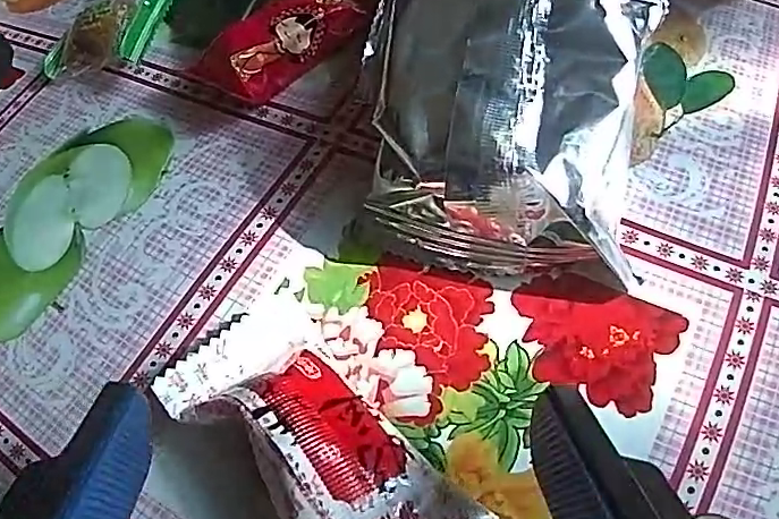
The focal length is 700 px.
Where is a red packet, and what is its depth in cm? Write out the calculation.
Pixel: (288, 34)
Endpoints: (264, 2), (310, 68)
Size in the image = sqrt((310 - 264)^2 + (68 - 2)^2) = 80 px
True size ≈ 2.6 cm
Distance = focal length * true size / size in the image = 700 * 2.6 / 80 = 22.8 cm
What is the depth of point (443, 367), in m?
0.152
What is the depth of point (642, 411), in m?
0.135
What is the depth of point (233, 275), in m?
0.178
